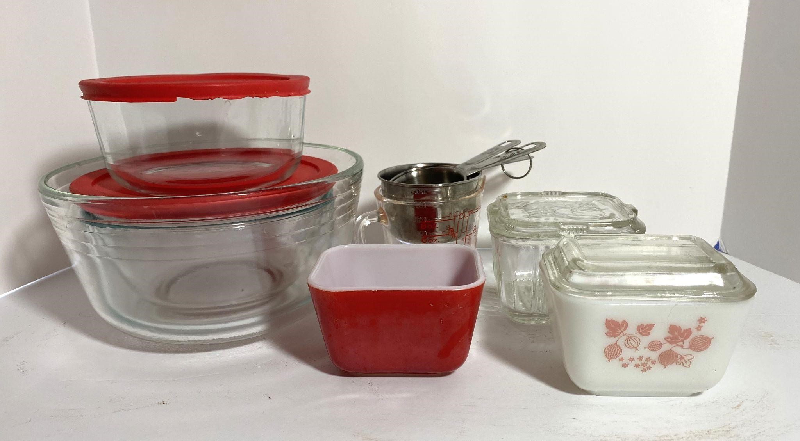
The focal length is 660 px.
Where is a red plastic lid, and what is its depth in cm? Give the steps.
Location: (202, 201)
Edges: (79, 204), (331, 187)
Size in the image = sqrt((331 - 79)**2 + (204 - 187)**2) = 253 px
Physical size ~ 15.5 cm
Depth = focal length * physical size / size in the image = 660 * 15.5 / 253 = 40.4 cm
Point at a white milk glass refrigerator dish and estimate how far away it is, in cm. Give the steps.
Location: (644, 312)
Edges: (548, 296), (740, 328)
Size in the image = sqrt((740 - 548)**2 + (328 - 296)**2) = 195 px
Physical size ~ 10.8 cm
Depth = focal length * physical size / size in the image = 660 * 10.8 / 195 = 36.6 cm
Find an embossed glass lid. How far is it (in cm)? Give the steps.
Location: (644, 267)
Edges: (541, 261), (754, 285)
Size in the image = sqrt((754 - 541)**2 + (285 - 261)**2) = 214 px
Physical size ~ 12.1 cm
Depth = focal length * physical size / size in the image = 660 * 12.1 / 214 = 37.3 cm
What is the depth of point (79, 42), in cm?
55.2
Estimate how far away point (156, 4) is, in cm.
55.3
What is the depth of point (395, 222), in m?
0.493
